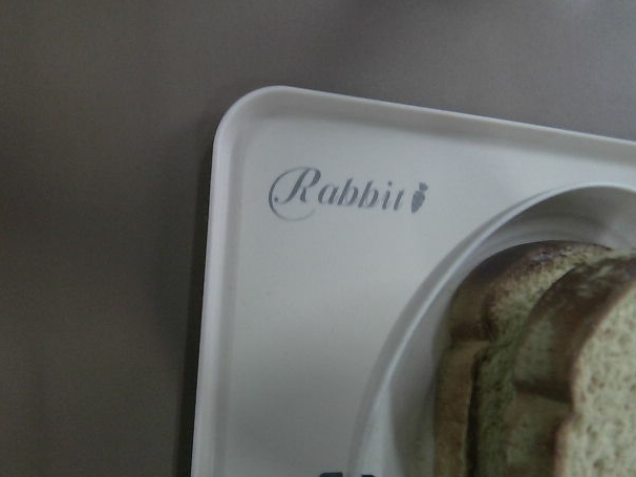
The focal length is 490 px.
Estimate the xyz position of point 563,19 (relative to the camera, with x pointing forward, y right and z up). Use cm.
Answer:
(30.0, 15.0, 13.4)

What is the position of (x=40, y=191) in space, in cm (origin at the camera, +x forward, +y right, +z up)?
(21.3, -12.2, 2.1)

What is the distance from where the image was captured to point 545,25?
0.30 m

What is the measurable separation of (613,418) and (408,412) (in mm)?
61

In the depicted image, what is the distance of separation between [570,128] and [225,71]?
8.08 inches

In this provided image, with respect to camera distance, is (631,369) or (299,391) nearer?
(631,369)

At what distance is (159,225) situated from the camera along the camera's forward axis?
0.741 ft

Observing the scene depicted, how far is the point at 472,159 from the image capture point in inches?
10.75

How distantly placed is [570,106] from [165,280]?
0.834 feet

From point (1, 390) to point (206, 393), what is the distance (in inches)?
3.34

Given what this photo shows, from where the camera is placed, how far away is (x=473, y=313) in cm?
15.8

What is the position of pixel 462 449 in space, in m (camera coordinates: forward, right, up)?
(0.149, 0.044, -0.065)

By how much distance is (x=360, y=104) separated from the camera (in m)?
0.25

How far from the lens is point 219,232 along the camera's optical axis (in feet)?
0.75

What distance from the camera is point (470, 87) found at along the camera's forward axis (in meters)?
0.28

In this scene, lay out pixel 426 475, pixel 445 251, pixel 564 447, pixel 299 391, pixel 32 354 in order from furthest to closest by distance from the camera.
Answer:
pixel 445 251
pixel 299 391
pixel 32 354
pixel 426 475
pixel 564 447

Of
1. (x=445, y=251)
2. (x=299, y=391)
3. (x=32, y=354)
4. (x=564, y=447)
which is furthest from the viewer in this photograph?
(x=445, y=251)

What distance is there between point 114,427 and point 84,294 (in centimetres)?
6.0

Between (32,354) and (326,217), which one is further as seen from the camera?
(326,217)

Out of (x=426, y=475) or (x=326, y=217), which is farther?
(x=326, y=217)

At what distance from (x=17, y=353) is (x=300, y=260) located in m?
0.13

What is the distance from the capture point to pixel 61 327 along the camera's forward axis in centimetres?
21.1

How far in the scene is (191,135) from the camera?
23.3 centimetres
